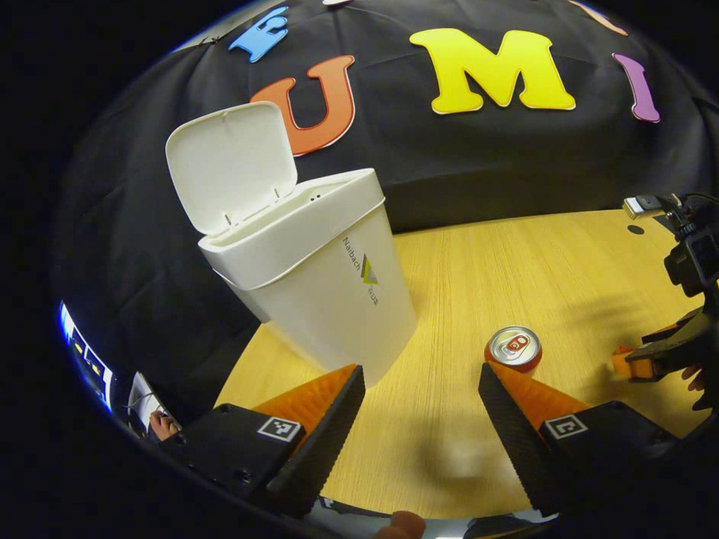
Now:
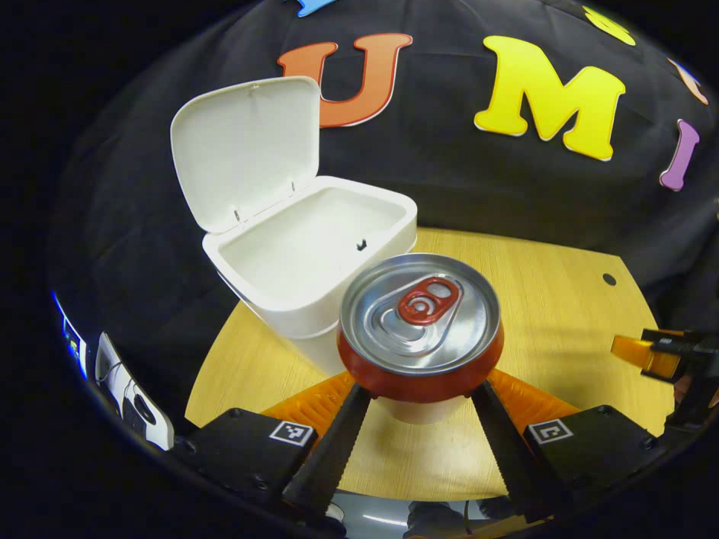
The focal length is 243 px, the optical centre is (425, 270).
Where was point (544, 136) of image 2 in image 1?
[502, 102]
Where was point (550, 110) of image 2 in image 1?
[496, 78]
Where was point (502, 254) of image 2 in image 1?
[514, 235]
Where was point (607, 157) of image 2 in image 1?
[571, 105]
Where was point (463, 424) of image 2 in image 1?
hidden
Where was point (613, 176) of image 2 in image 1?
[587, 123]
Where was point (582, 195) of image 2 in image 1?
[569, 150]
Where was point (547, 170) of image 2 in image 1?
[521, 134]
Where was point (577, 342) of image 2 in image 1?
[622, 300]
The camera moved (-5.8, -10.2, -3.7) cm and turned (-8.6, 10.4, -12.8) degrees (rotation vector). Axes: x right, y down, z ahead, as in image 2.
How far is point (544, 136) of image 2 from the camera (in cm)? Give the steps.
In image 1: (502, 102)
Lens distortion: too large to triangulate
Estimated depth ≈ 38.8 cm
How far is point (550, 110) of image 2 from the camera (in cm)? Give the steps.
In image 1: (496, 78)
Lens distortion: too large to triangulate
Estimated depth ≈ 34.1 cm
